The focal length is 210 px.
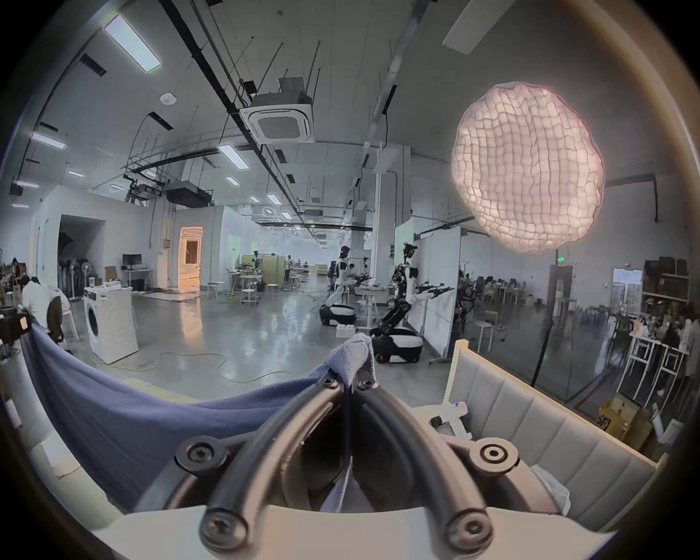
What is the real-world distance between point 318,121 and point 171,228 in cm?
611.9

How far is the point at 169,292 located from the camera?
16.250ft

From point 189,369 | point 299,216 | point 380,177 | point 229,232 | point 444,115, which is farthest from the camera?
point 299,216

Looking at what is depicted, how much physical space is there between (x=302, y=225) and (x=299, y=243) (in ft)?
2.158

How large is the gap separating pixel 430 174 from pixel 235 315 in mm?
7331

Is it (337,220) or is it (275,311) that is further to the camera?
(337,220)

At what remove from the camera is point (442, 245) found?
2812 millimetres

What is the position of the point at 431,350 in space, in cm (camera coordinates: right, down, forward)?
(122.7, 106.4, 287.5)

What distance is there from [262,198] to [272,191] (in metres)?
0.475

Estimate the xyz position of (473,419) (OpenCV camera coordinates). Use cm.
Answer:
(55.3, 62.6, 68.6)

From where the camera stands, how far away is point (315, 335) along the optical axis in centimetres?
341.7

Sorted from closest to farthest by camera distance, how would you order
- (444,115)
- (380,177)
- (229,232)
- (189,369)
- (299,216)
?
(189,369), (444,115), (380,177), (229,232), (299,216)

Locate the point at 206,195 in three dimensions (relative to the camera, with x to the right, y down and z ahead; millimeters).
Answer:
(-4871, -2869, 5567)

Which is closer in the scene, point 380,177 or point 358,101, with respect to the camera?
point 358,101

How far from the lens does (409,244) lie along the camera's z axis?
259.3cm

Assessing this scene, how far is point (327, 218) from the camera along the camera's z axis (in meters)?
7.612

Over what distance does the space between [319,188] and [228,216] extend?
353.1cm

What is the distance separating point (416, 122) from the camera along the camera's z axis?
426.0cm

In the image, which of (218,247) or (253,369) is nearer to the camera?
(253,369)

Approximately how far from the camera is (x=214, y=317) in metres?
3.737

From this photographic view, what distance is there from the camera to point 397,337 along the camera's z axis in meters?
2.533

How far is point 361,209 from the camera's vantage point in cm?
713.4

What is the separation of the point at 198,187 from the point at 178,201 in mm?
855
